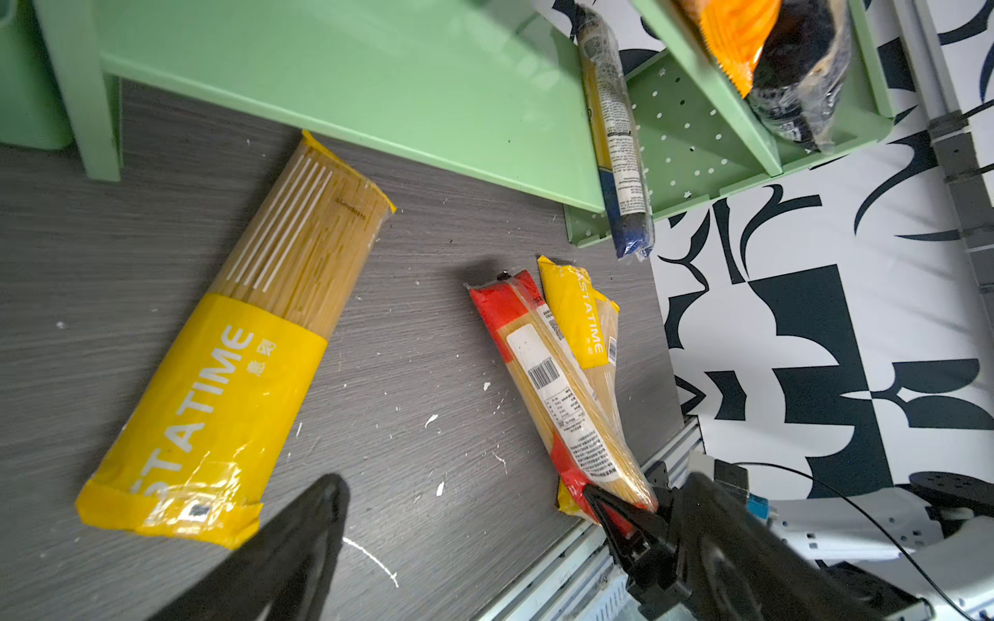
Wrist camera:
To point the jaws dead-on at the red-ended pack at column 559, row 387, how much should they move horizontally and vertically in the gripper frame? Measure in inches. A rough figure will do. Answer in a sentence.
The in-plane displacement from the gripper axis to the red-ended pack at column 559, row 387 amounts to 2 inches to the right and 5 inches down.
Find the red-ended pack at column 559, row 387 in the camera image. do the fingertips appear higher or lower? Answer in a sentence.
In the camera image, the fingertips appear lower than the red-ended pack at column 559, row 387.
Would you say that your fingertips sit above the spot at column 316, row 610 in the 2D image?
Yes.
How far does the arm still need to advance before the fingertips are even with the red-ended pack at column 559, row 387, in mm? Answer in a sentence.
Only counting the approach direction, the red-ended pack at column 559, row 387 is forward of the fingertip plane by 207 millimetres.
